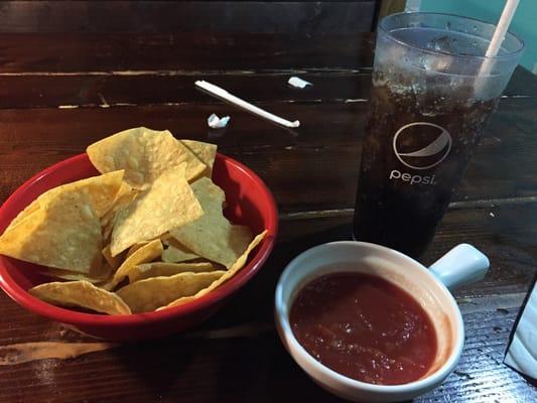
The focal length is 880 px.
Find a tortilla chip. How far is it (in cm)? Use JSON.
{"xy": [143, 155], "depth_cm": 57.1}
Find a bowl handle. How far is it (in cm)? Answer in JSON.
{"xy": [460, 266], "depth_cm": 52.0}
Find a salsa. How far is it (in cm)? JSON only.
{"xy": [364, 328], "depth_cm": 47.6}
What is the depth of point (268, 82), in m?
0.81
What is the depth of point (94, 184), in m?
0.52
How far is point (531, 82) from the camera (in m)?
0.85
